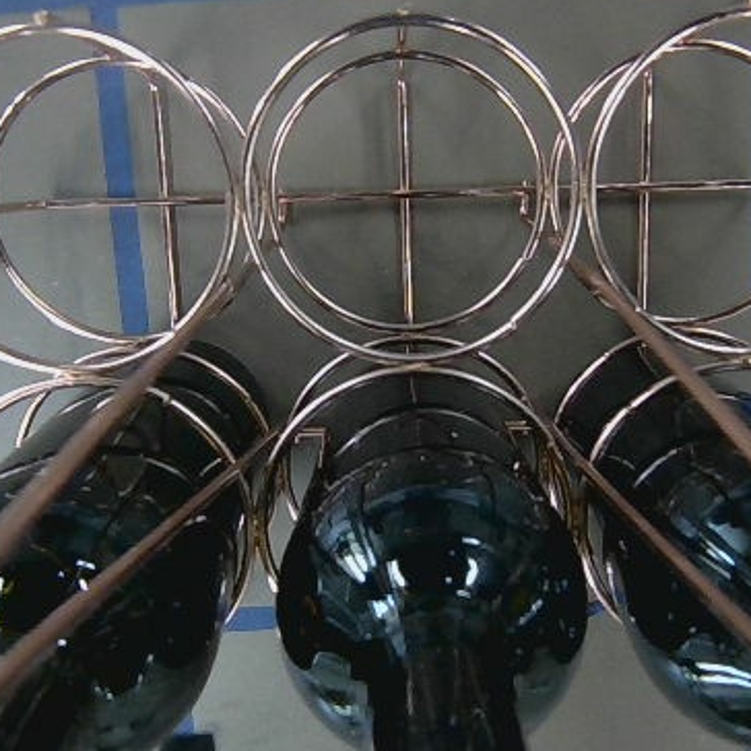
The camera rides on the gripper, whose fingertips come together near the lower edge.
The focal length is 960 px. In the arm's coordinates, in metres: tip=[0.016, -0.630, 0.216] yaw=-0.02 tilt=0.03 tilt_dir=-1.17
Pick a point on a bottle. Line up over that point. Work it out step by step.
Bottle: at (430, 595)
Going straight down, the gripper lands at: (433, 474)
Error right in the image ≈ -0.006 m
Error up in the image ≈ 0.016 m, after correcting for the viewing angle (in raw pixels, the point is below the landing spot)
Image right, in the arm's axes = (cos(yaw), sin(yaw)) = (cos(-0.02), sin(-0.02)) = (1.000, -0.020)
Image up, in the arm's axes = (-sin(yaw), cos(yaw)) = (0.020, 1.000)
Move = error right × image right + error up × image up = -0.006 × (1.000, -0.020) + 0.016 × (0.020, 1.000) = (-0.006, 0.016) m
New position = tip + move = (0.016, -0.630) + (-0.006, 0.016) = (0.010, -0.614) m
Length of the move = √((-0.006)² + 0.016²) = 0.017 m
Lined up before the move (within 0.02 m)? 0.017 < 0.02, so yes
